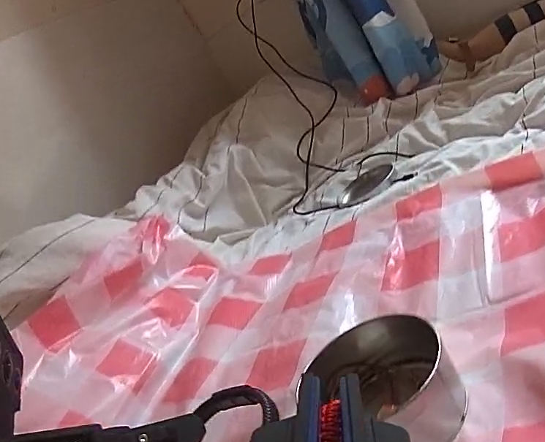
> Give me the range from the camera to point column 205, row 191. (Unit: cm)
80.0
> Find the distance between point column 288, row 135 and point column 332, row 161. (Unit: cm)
11.5
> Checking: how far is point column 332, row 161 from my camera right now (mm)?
847
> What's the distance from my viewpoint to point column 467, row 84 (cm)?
78.3
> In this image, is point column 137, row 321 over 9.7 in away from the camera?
Yes.
